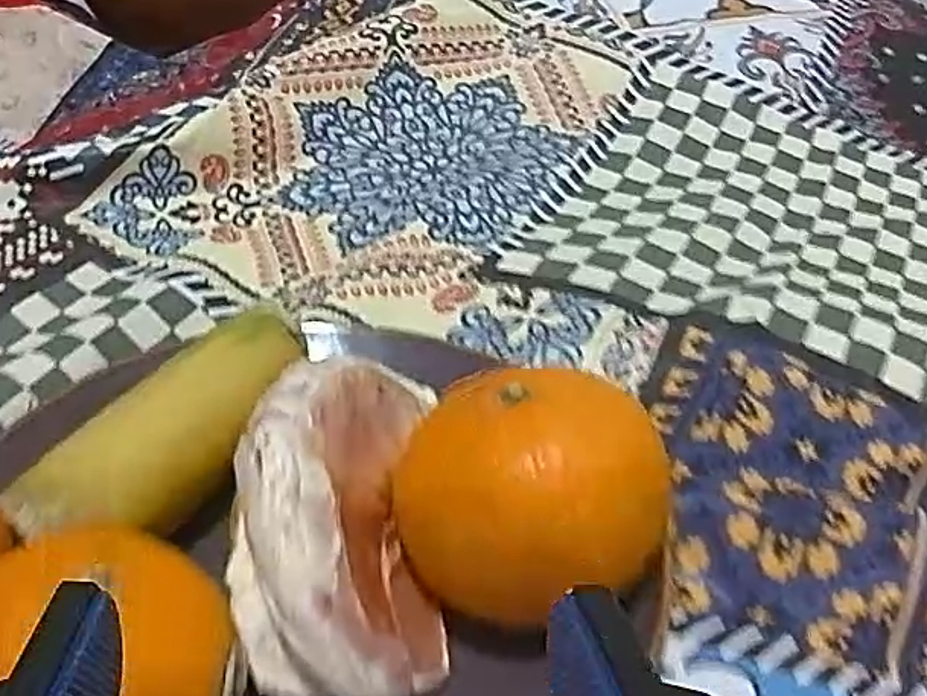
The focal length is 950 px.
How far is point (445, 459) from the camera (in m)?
0.214
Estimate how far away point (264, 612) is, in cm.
20.4
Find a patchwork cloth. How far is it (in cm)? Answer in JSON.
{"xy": [907, 355], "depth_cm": 27.7}
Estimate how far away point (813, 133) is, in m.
0.409
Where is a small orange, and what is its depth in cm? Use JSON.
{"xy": [527, 486], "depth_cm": 20.1}
